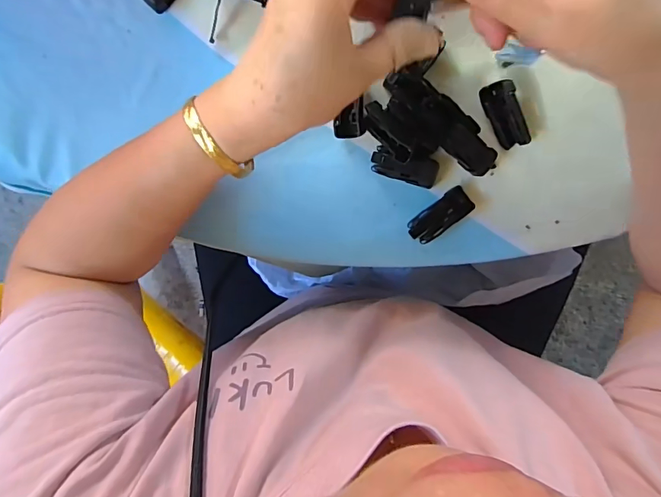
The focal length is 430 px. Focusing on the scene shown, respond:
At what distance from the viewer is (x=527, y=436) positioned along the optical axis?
9.34 inches

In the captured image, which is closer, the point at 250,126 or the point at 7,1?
the point at 250,126

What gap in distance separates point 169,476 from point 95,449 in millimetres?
37

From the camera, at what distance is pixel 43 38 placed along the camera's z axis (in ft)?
1.041

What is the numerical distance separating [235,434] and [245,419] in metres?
0.011

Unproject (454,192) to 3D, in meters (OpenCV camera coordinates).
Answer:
(0.090, -0.041, 0.316)

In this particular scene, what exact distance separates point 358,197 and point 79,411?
0.215 meters

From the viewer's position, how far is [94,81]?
0.320 meters

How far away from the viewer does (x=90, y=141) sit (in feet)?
1.097

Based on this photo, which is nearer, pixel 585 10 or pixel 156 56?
pixel 585 10

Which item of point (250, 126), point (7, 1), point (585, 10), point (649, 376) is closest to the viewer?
point (585, 10)

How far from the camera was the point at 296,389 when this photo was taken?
249 millimetres

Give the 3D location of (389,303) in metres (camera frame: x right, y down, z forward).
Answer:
(0.050, 0.046, 0.365)

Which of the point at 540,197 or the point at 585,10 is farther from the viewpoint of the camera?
the point at 540,197

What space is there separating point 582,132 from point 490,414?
7.95 inches

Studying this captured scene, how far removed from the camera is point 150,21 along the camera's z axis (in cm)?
31.3

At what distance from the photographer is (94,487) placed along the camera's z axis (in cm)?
19.2

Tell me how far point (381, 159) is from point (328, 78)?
0.100 meters

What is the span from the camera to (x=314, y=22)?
0.644 ft

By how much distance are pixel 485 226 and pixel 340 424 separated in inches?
6.89

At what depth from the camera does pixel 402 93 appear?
0.291 meters

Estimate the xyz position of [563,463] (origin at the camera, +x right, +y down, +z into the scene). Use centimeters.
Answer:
(12.2, 11.3, 22.8)

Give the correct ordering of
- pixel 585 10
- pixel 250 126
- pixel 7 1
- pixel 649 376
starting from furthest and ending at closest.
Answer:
pixel 7 1 → pixel 649 376 → pixel 250 126 → pixel 585 10
